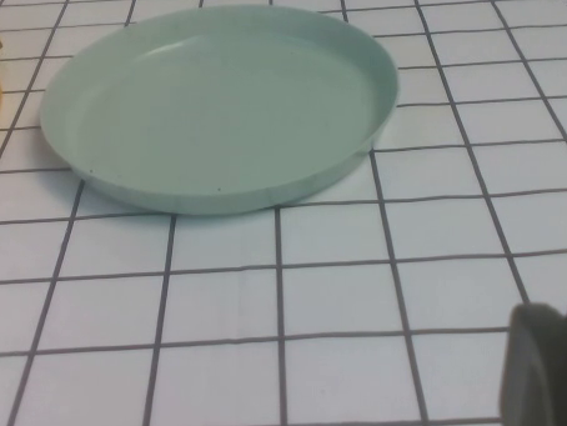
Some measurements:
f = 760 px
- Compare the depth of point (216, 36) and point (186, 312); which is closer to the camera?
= point (186, 312)
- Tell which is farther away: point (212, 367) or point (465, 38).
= point (465, 38)
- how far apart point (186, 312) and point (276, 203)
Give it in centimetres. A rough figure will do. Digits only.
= 7
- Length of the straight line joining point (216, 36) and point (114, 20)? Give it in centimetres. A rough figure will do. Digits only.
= 9
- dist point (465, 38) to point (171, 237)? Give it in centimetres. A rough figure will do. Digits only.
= 24
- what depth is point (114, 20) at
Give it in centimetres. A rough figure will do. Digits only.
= 52
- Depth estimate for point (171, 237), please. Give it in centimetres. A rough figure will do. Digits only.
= 34
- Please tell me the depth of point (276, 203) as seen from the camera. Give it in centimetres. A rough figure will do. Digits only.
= 34
